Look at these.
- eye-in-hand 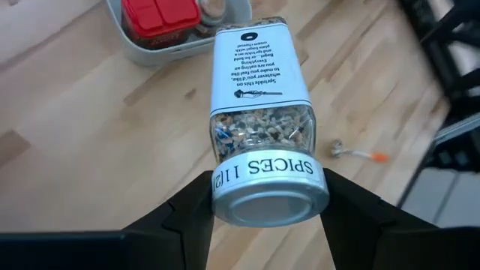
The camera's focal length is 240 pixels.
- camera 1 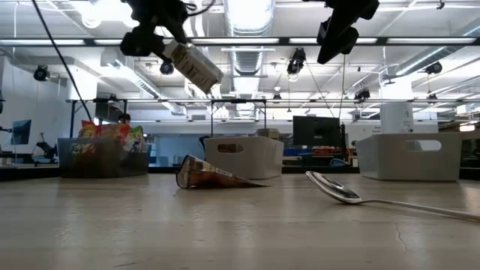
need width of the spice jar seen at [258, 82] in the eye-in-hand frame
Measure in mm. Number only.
41
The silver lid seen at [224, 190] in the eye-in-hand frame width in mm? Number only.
38
